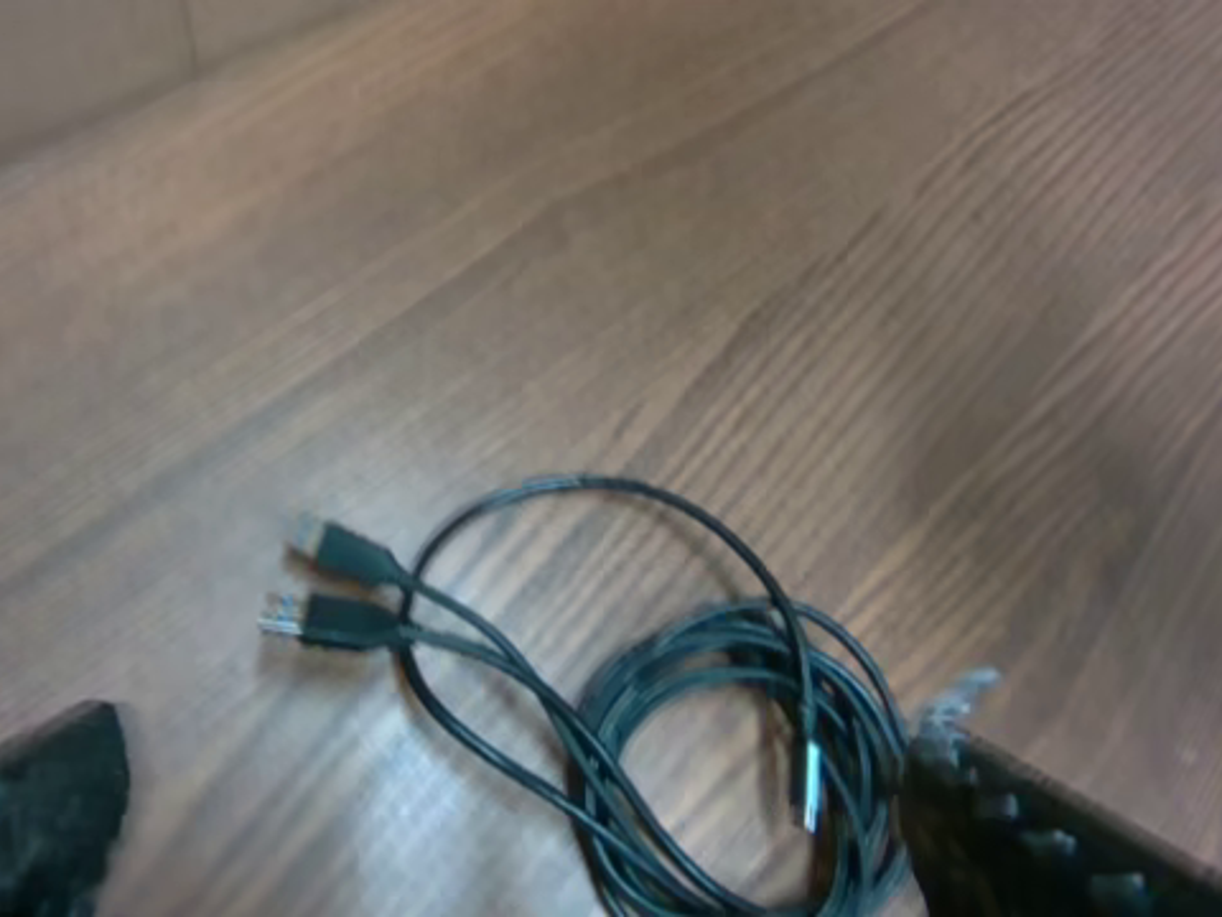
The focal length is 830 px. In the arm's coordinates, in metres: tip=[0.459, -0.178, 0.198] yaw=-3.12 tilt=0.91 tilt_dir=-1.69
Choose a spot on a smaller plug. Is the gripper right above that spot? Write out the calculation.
Smaller plug: at (337, 622)
Going straight down, the gripper lands at: (412, 817)
Offset right in the image ≈ -0.029 m
Offset up in the image ≈ 0.055 m
Image right, in the arm's axes = (cos(yaw), sin(yaw)) = (cos(-3.12), sin(-3.12)) = (-1.000, -0.022)
Image up, in the arm's axes = (-sin(yaw), cos(yaw)) = (0.022, -1.000)
Move = offset right × image right + offset up × image up = -0.029 × (-1.000, -0.022) + 0.055 × (0.022, -1.000) = (0.030, -0.054) m
Goal = tip + move = (0.459, -0.178) + (0.030, -0.054) = (0.489, -0.232) m
Length of the move = √(0.030² + (-0.054)²) = 0.062 m
Lined up (within 0.02 m)? 0.062 ≥ 0.02, so no
